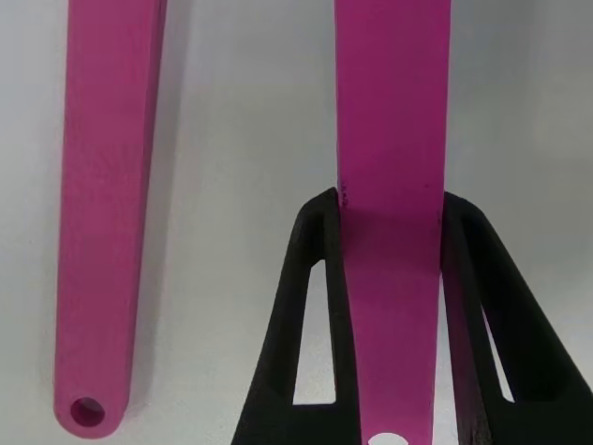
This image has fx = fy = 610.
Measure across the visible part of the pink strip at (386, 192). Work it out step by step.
Actual size ~ 2.0 cm
Edge pixels: (340, 192), (443, 192)
Size in the image = 443 - 340 = 103 px
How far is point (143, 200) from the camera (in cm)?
14.1
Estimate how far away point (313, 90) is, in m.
0.138
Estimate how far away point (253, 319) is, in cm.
15.6
